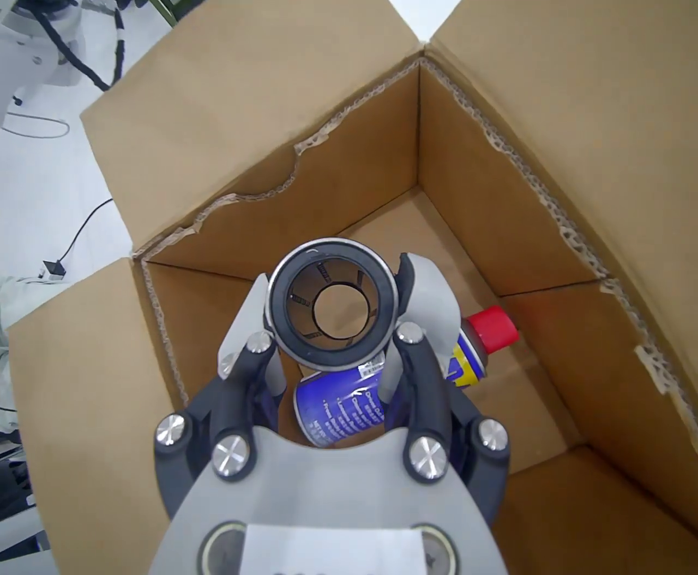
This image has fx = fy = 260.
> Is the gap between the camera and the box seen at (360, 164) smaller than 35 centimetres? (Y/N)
Y.
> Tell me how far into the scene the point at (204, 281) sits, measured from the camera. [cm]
23.0 centimetres.
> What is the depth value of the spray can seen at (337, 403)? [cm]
20.3 centimetres.
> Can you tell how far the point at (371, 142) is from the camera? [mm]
183 millimetres.
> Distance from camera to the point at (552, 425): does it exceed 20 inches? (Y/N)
N.
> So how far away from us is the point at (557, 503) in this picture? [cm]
17.0 centimetres.
